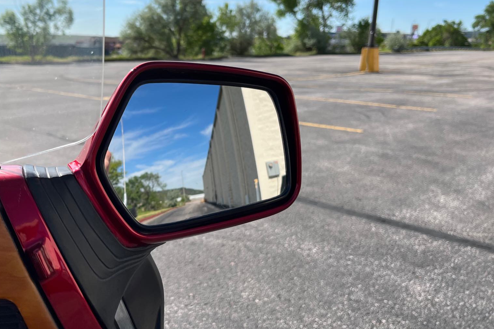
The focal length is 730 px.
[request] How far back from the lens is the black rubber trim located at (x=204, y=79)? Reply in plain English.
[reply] By my estimate, the black rubber trim located at (x=204, y=79) is 64.1 cm from the camera.
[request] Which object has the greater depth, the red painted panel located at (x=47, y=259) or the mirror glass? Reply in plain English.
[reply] Measured from the camera, the farther of the red painted panel located at (x=47, y=259) and the mirror glass is the mirror glass.
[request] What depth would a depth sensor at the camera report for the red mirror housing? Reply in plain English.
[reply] The estimated depth of the red mirror housing from the camera is 59.4 cm.
